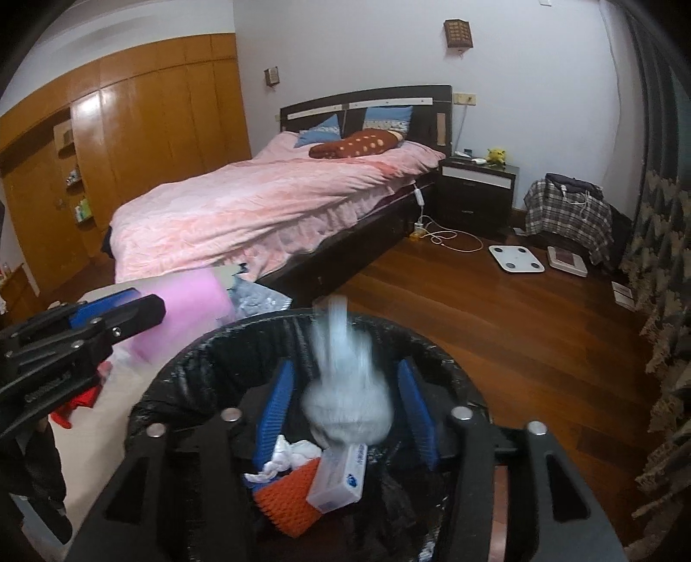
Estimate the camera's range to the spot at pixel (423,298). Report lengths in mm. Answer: 1128 mm
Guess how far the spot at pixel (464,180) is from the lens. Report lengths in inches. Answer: 55.8 in
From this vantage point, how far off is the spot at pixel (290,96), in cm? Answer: 230.9 cm
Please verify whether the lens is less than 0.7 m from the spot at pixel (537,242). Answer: No
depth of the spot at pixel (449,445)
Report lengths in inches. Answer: 2.4 in
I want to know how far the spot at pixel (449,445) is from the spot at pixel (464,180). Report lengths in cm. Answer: 170.2 cm
